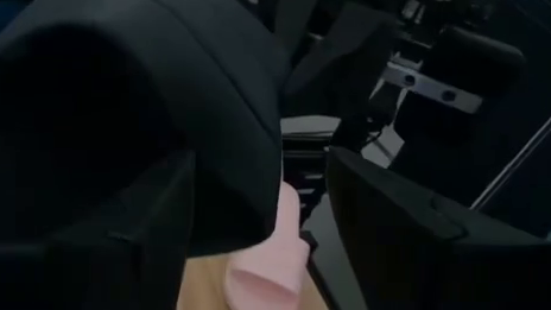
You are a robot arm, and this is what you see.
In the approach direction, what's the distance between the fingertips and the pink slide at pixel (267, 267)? About 28.9 cm
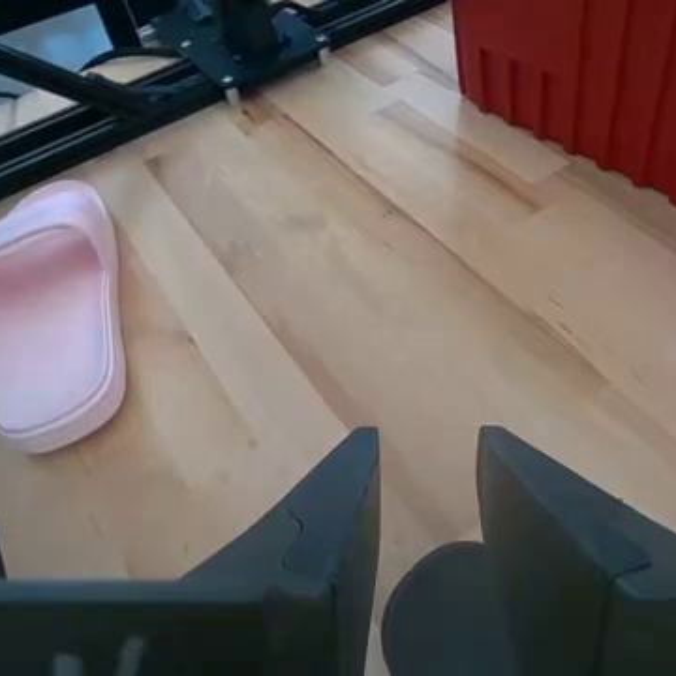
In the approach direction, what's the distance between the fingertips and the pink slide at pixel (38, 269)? About 31.6 cm
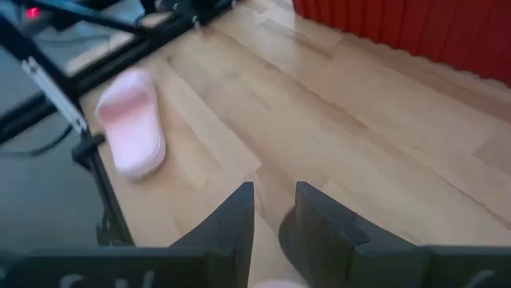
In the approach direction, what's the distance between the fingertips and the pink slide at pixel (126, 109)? About 33.6 cm
